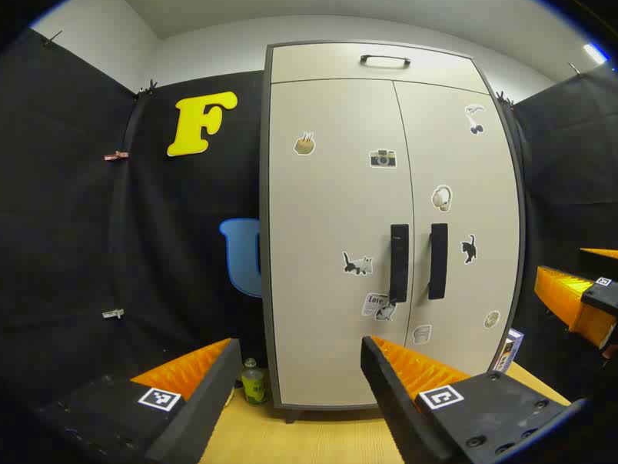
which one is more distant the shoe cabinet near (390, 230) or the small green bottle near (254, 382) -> The small green bottle, it's more distant.
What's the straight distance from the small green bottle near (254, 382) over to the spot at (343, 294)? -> Best guess: 17.3 inches.
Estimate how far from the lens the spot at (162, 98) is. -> The spot at (162, 98) sits about 30.2 inches away.
